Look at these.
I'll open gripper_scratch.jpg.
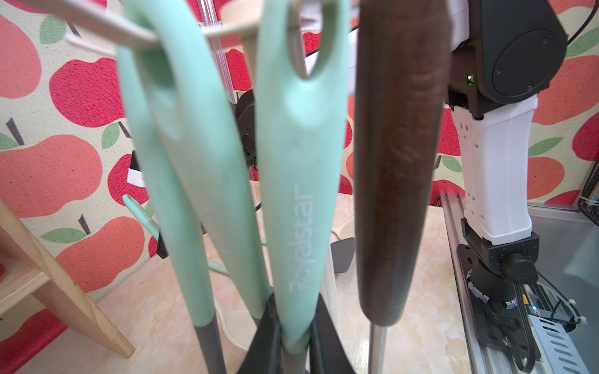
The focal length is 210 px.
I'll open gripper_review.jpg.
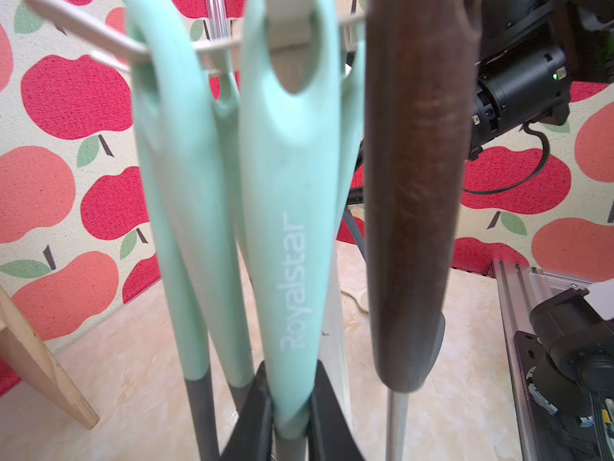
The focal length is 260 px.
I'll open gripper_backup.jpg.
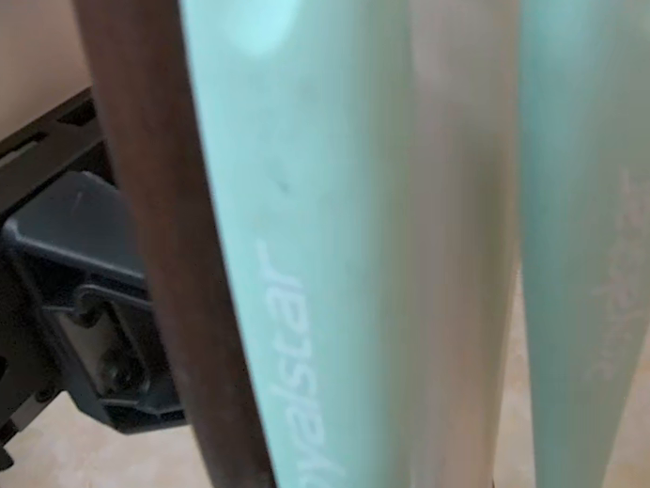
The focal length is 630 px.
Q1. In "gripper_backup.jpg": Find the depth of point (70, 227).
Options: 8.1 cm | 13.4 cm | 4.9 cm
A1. 13.4 cm

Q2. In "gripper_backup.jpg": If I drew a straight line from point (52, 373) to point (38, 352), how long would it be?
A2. 0.8 cm

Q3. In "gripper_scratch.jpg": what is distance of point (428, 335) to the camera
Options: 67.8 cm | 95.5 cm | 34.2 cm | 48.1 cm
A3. 34.2 cm

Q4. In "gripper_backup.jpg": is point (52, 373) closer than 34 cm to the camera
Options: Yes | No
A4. Yes

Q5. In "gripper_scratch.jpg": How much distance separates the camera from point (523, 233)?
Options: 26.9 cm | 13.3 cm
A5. 26.9 cm

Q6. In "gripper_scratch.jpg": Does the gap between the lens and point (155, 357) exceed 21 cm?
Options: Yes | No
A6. Yes

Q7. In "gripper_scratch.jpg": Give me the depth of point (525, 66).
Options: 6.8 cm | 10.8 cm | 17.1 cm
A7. 17.1 cm

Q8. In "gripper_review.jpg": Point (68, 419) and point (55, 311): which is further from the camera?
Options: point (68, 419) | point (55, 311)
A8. point (55, 311)

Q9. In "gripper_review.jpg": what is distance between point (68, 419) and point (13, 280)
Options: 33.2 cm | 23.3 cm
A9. 23.3 cm

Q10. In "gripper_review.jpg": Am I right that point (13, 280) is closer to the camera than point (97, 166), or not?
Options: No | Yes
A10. Yes

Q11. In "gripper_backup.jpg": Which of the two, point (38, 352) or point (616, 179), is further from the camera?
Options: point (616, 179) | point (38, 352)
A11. point (38, 352)

